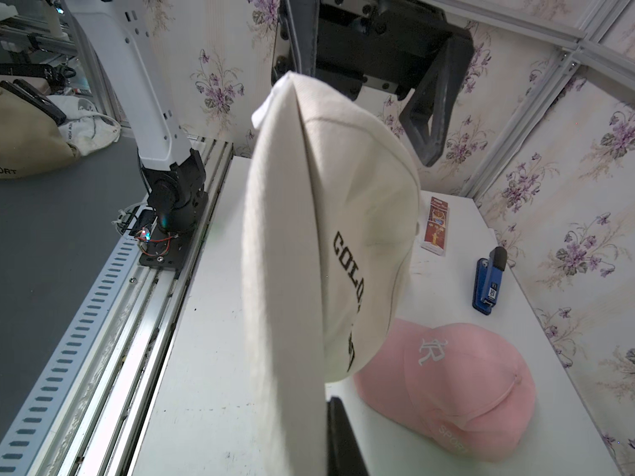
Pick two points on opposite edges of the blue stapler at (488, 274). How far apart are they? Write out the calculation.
Actual size: about 14.7 cm
Edge pixels: (479, 312), (495, 248)
Apparent size = sqrt((495 - 479)^2 + (312 - 248)^2) = 66 px
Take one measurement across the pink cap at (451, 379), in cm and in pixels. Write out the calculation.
Actual size: about 17.0 cm
Edge pixels: (422, 434), (481, 327)
Apparent size = sqrt((481 - 422)^2 + (434 - 327)^2) = 122 px
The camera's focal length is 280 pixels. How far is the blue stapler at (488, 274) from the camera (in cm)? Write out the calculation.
Depth = focal length * actual size / apparent size = 280 * 14.7 / 66 = 62.4 cm
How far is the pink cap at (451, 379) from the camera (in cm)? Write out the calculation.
Depth = focal length * actual size / apparent size = 280 * 17.0 / 122 = 39.0 cm
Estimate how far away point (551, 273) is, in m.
0.628
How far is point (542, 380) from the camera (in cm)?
51.6
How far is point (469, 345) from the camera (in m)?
0.403
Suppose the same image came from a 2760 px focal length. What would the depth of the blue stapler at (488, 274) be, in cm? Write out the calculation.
Depth = focal length * actual size / apparent size = 2760 * 14.7 / 66 = 614.7 cm
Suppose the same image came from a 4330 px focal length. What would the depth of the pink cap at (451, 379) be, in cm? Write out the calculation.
Depth = focal length * actual size / apparent size = 4330 * 17.0 / 122 = 603.4 cm
